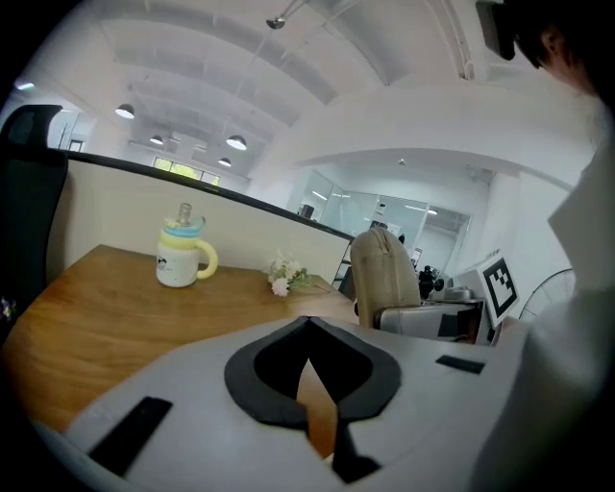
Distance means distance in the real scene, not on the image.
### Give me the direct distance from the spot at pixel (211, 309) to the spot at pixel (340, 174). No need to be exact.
4.4 metres

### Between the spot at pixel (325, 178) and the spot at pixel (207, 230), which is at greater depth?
the spot at pixel (325, 178)

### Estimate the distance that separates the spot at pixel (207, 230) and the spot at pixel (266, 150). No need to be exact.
5.3 metres

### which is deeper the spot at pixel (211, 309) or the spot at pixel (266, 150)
the spot at pixel (266, 150)

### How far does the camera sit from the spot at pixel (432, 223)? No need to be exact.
3.3 metres

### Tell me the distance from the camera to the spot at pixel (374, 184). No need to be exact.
3.4 metres

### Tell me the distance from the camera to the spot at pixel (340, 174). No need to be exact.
3.9 metres

